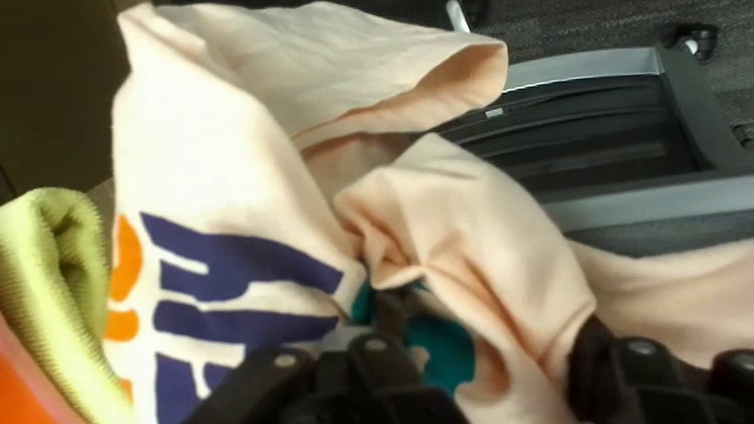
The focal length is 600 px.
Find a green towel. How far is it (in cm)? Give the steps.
Location: (45, 280)
Edges: (26, 192), (84, 418)
Apparent span = sqrt((84 - 26)**2 + (418 - 192)**2) = 233 px
True span ~ 8.0 cm
Distance from the camera = focal length * true span / apparent span = 600 * 8.0 / 233 = 20.6 cm
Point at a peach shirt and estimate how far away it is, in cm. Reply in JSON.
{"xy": [473, 207], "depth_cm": 14.4}
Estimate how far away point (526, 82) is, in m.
0.679
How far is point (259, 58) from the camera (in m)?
0.200
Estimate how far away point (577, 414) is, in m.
0.139
